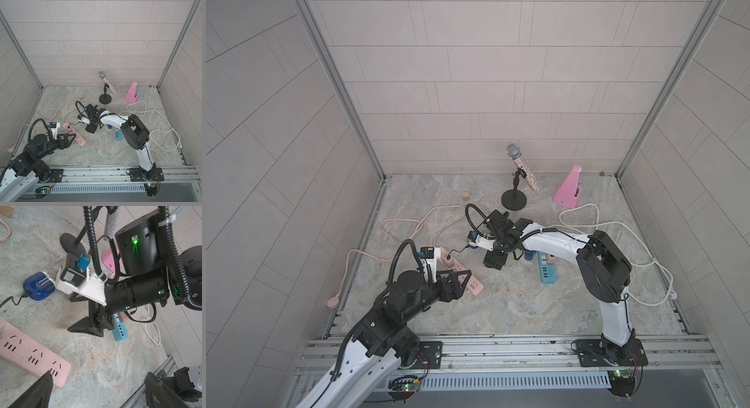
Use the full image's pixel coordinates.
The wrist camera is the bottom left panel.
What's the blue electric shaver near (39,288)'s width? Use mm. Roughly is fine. 61 millimeters
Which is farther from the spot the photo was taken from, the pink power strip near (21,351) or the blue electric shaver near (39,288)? The blue electric shaver
